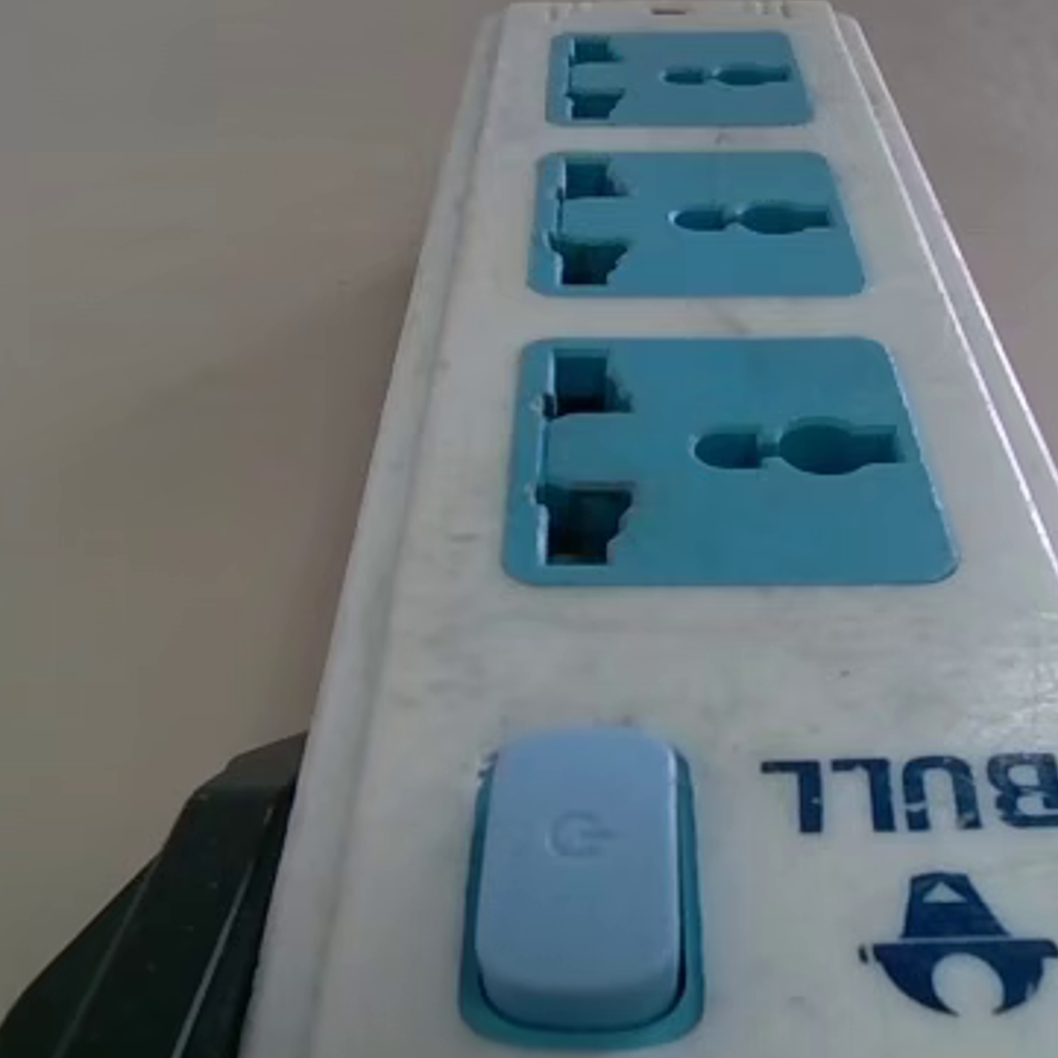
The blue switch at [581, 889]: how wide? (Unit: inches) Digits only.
0.5

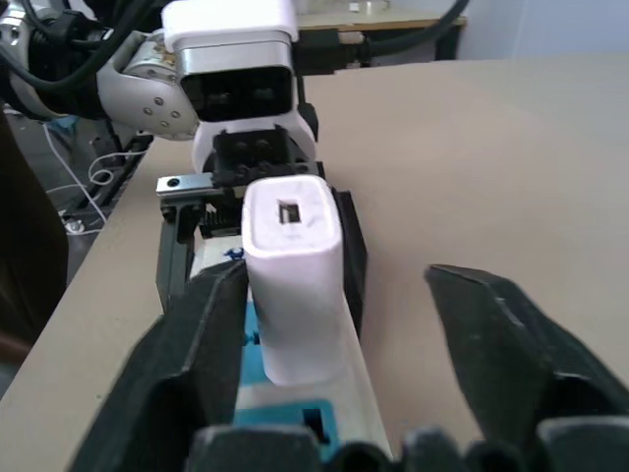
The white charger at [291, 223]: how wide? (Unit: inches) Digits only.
0.9

